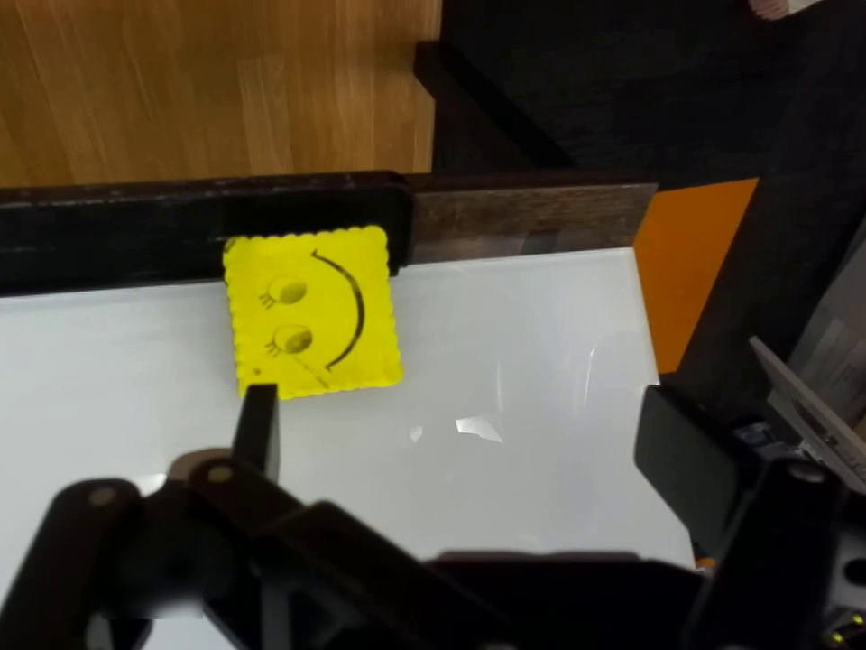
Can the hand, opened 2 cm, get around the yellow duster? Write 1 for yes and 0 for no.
0
